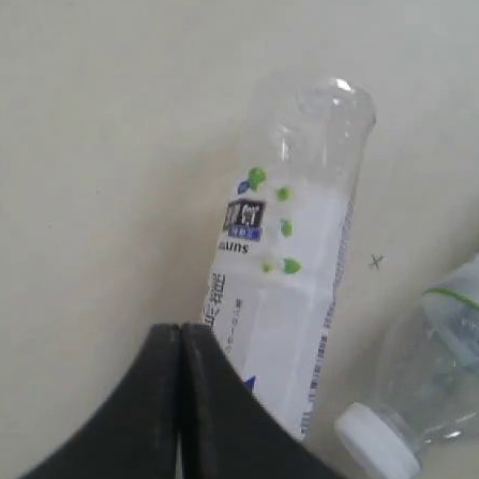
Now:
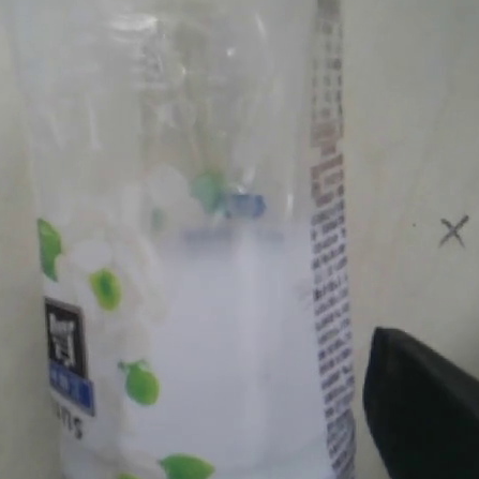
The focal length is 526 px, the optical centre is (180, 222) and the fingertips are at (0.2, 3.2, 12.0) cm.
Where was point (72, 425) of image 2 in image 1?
[241, 249]
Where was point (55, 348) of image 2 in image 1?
[241, 219]
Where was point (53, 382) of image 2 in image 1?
[233, 234]
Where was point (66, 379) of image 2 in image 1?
[244, 230]
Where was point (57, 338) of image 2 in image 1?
[245, 214]
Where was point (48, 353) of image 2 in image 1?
[235, 222]
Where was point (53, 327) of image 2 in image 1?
[244, 210]
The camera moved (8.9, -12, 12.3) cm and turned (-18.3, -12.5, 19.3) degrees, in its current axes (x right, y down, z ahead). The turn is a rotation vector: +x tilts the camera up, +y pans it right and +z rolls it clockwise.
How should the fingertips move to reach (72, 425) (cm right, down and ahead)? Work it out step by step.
Same point in image 1: (241, 249)
Lens distortion: small
With the camera's turn undone = (241, 249) rotated by (18.3, 12.5, -19.3) degrees = (342, 32)
Parallax in y = 32 - 425 = -393 px
Pixels from centre = 32 - 222 = -190 px
Depth = (focal length * move down - pixels from centre * move ahead) / parallax = (526 * (-12) - (-190) * 12.3) / (-393) = (-6312 - (-2337)) / (-393) = -3975 / (-393) = 10.1 cm
Right of the camera = (x - centre x) * depth / focal length = (72 - 180) * 10.1 / 526 = -2.1 cm
Down from the camera = (y - centre y) * depth / focal length = (425 - 222) * 10.1 / 526 = 3.9 cm
From the fingertips = (right, down, depth) - fingertips = (-2.1, 3.9, 10.1) - (0.2, 3.2, 12.0) = (-2.3, 0.7, -1.9) cm
Between the fingers? maybe
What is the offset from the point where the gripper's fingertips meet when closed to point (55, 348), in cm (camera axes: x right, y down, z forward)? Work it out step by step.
Same point in image 1: (241, 219)
Lens distortion: small
With the camera's turn undone = (241, 219) rotated by (18.3, 12.5, -19.3) degrees = (333, -1)
Parallax in y = -1 - 348 = -349 px
Pixels from centre = -1 - 222 = -223 px
Depth = (focal length * move down - pixels from centre * move ahead) / parallax = (526 * (-12) - (-223) * 12.3) / (-349) = (-6312 - (-2742.9)) / (-349) = -3569.1 / (-349) = 10.2 cm
Right of the camera = (x - centre x) * depth / focal length = (55 - 180) * 10.2 / 526 = -2.4 cm
Down from the camera = (y - centre y) * depth / focal length = (348 - 222) * 10.2 / 526 = 2.4 cm
From the fingertips = (right, down, depth) - fingertips = (-2.4, 2.4, 10.2) - (0.2, 3.2, 12.0) = (-2.6, -0.8, -1.8) cm
Between the fingers? maybe
